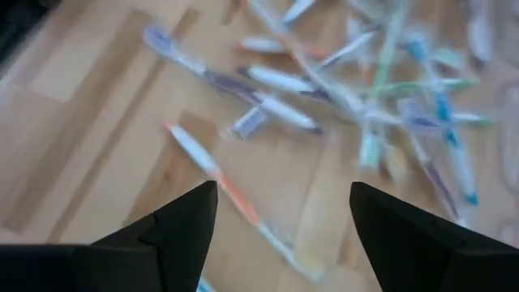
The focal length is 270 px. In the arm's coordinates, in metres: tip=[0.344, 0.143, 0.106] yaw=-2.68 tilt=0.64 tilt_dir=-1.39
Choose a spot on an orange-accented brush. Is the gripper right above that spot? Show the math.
Orange-accented brush: pixel (237, 197)
Going straight down, the gripper lands at: (243, 204)
Offset right in the image ≈ -0.005 m
Offset up in the image ≈ 0.006 m
Image right, in the arm's axes = (cos(yaw), sin(yaw)) = (cos(-2.68), sin(-2.68)) = (-0.895, -0.445)
Image up, in the arm's axes = (-sin(yaw), cos(yaw)) = (0.445, -0.895)
Move = offset right × image right + offset up × image up = -0.005 × (-0.895, -0.445) + 0.006 × (0.445, -0.895) = (0.007, -0.003) m
New position = tip + move = (0.344, 0.143) + (0.007, -0.003) = (0.351, 0.140) m
Length of the move = √(0.007² + (-0.003)²) = 0.008 m
Lined up (within 0.02 m)? 0.008 < 0.02, so yes
